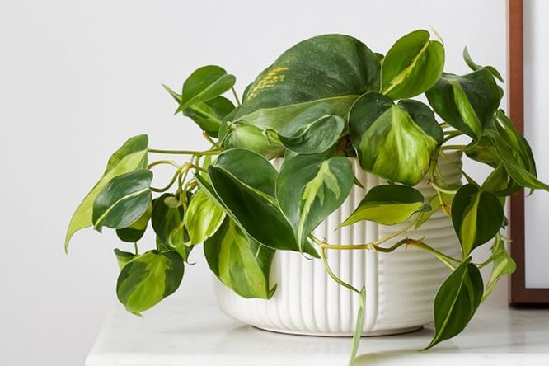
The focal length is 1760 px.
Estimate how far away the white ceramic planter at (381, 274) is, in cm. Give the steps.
Edge pixels: (214, 282), (442, 282)
Physical span ≈ 20.8 cm
Apparent span = 442 − 214 = 228 px
Depth = focal length × physical span ÷ apparent span = 1760 × 20.8 ÷ 228 = 160.6 cm
